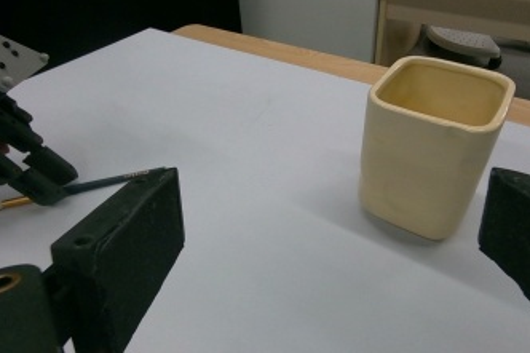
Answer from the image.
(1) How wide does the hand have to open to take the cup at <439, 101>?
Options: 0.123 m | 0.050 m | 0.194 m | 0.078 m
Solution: 0.078 m
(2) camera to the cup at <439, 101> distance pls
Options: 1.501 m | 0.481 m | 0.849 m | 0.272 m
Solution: 0.272 m
